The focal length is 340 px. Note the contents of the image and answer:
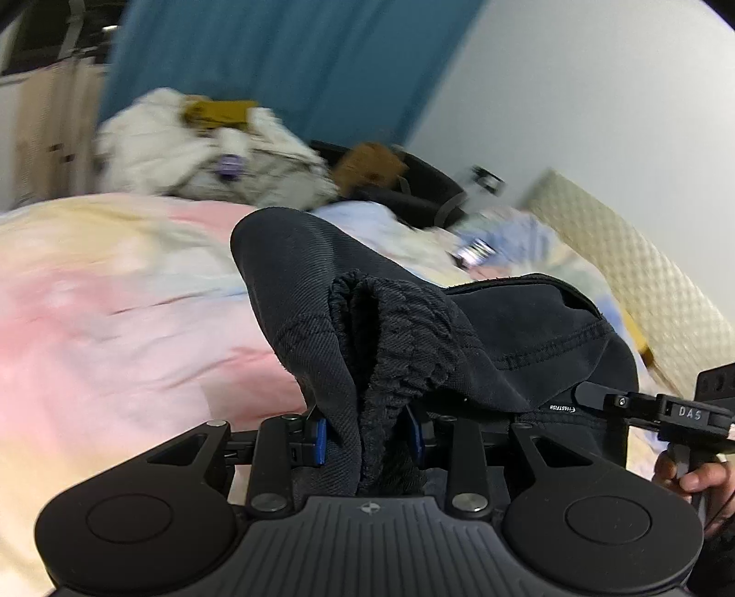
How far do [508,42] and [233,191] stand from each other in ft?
5.478

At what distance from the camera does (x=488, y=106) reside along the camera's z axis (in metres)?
1.531

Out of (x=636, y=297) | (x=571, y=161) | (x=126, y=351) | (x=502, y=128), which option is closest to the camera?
(x=126, y=351)

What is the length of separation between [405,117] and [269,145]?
1.075 metres

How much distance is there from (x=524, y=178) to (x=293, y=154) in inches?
42.56

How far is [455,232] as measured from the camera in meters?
1.258

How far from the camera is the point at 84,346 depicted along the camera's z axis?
32.4 centimetres

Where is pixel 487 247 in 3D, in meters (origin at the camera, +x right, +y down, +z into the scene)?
(0.421, -0.253, 1.167)

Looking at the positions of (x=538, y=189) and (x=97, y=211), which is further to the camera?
(x=538, y=189)

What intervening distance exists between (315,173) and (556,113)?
118.9 cm

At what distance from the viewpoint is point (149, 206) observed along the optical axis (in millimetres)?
568

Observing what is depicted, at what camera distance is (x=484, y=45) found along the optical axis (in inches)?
56.86

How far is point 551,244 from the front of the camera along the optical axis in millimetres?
1083

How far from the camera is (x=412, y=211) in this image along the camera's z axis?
4.605 ft

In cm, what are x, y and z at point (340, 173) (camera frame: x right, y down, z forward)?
(-14.6, -70.2, 157.1)

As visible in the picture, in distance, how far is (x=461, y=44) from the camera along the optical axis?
5.078 ft

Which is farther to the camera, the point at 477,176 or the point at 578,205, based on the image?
the point at 477,176

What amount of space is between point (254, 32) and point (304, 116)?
552 mm

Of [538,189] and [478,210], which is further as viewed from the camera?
[478,210]

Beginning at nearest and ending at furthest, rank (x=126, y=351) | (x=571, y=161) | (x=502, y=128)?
(x=126, y=351)
(x=571, y=161)
(x=502, y=128)

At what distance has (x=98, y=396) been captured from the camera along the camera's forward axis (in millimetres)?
288

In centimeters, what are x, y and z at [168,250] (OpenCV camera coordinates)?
(-35.6, -11.9, 52.6)

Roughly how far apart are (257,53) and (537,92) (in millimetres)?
1367
